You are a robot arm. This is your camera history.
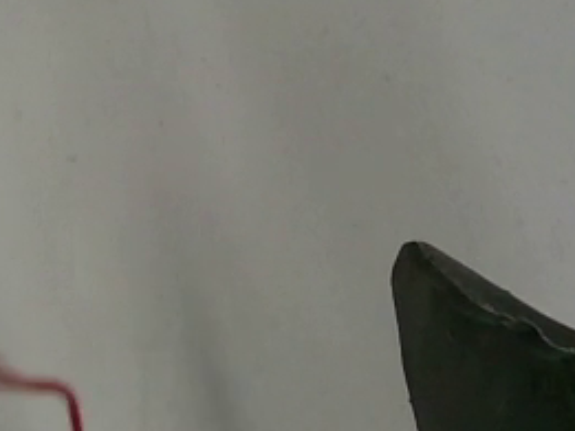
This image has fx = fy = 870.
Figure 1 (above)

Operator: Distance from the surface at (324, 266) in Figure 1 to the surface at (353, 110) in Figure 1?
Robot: roughly 7.1 centimeters
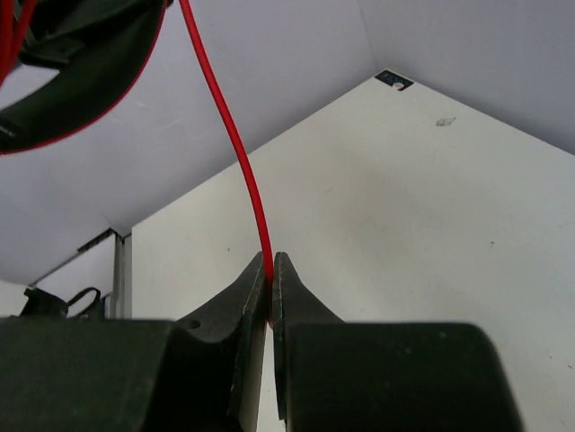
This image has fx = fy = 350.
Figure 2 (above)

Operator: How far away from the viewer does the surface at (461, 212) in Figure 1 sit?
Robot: Looks like 35.5 centimeters.
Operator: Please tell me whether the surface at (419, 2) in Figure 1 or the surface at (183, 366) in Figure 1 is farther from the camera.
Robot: The surface at (419, 2) in Figure 1.
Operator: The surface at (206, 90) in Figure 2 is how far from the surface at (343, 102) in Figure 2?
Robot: About 29.9 centimeters, straight-line.
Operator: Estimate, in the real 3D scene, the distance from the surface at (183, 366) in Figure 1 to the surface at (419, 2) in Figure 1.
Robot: Estimated: 19.4 centimeters.
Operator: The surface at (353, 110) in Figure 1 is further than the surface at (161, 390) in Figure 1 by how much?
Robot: It's 5.3 centimeters deeper.
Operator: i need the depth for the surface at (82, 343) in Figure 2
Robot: About 3.3 centimeters.
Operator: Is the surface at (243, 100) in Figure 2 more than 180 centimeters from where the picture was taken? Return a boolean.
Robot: False
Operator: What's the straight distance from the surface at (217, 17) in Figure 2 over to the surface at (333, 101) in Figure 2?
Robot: 30.0 centimeters
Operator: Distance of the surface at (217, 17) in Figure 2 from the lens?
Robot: The surface at (217, 17) in Figure 2 sits about 66.1 centimeters away.
